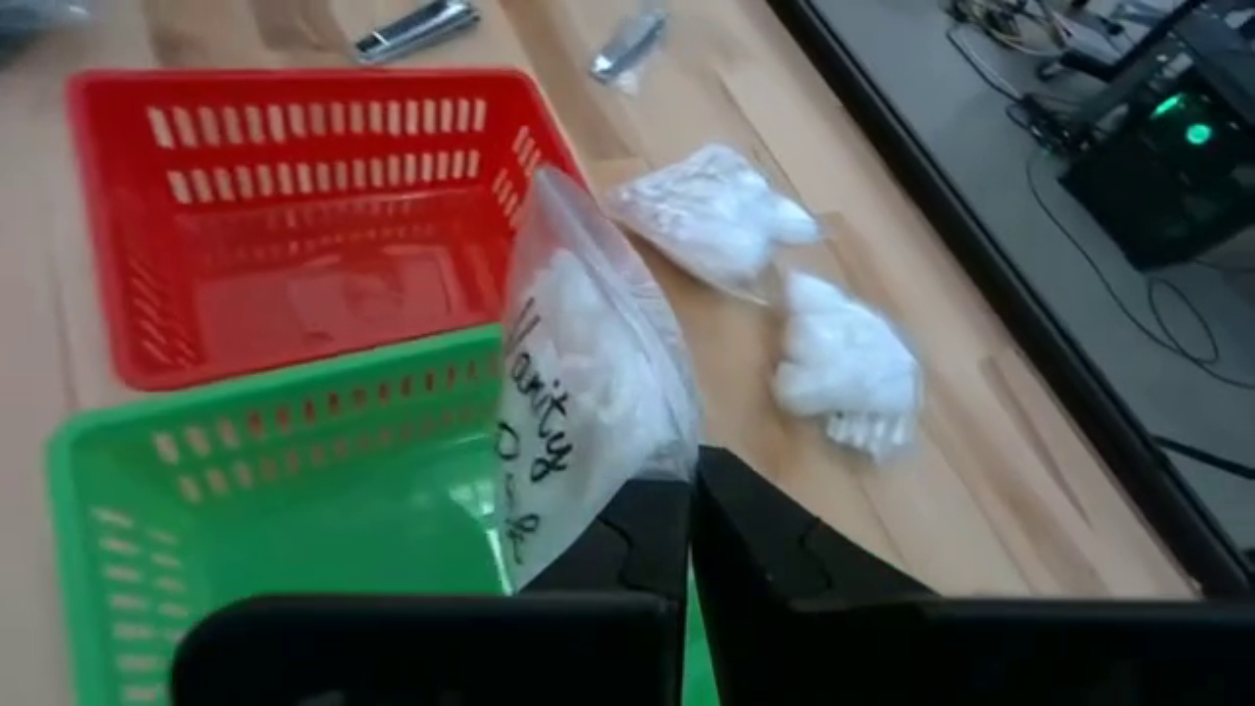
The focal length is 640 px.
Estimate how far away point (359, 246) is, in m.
0.26
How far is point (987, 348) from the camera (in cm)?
37.6
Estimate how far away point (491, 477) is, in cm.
23.4
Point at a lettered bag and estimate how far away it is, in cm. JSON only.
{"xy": [599, 424], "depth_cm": 10.7}
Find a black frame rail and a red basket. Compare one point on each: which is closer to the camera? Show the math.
Black frame rail: at (1187, 528), depth ≈ 34.3 cm
Red basket: at (306, 193), depth ≈ 25.6 cm
Compare the depths: 25.6 < 34.3
Closer to the camera: red basket
